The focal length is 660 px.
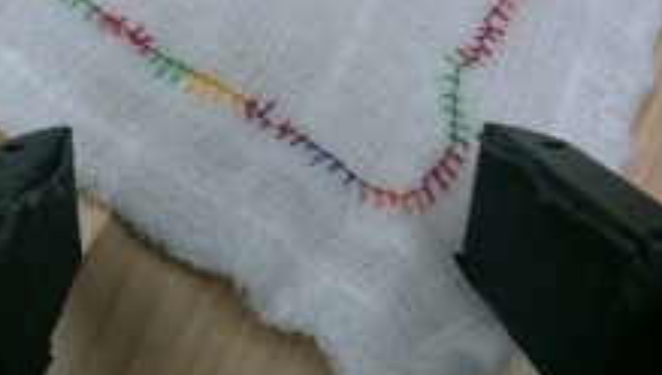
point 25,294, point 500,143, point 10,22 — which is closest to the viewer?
point 25,294

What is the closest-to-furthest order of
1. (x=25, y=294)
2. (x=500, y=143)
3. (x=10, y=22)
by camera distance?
(x=25, y=294), (x=500, y=143), (x=10, y=22)

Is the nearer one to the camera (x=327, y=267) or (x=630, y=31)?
(x=327, y=267)

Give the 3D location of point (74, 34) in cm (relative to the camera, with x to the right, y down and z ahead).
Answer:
(-4.8, -2.9, 11.7)

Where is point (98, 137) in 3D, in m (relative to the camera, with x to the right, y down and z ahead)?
(-0.040, -0.009, 0.109)

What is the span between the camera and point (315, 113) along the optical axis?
0.365 ft

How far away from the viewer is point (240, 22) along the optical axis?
12.1cm

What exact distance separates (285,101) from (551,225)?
52 mm

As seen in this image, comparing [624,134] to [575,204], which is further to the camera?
[624,134]

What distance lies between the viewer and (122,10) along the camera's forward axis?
12.0 centimetres

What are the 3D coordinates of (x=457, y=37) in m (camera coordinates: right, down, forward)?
(0.023, -0.028, 0.126)

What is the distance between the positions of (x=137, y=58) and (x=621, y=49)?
89mm

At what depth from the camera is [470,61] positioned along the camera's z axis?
12.4 centimetres

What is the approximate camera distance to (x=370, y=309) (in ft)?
0.31

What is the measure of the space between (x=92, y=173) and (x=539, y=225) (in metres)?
0.07

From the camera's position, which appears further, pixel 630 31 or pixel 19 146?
pixel 630 31

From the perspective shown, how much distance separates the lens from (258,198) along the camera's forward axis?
10.3 centimetres

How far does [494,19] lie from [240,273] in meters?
0.07

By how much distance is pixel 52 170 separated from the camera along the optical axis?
0.08 metres

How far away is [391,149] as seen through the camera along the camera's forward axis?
104mm

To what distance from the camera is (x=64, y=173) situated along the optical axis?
0.277 feet

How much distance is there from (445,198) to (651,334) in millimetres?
36

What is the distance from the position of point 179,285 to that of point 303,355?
0.074 feet
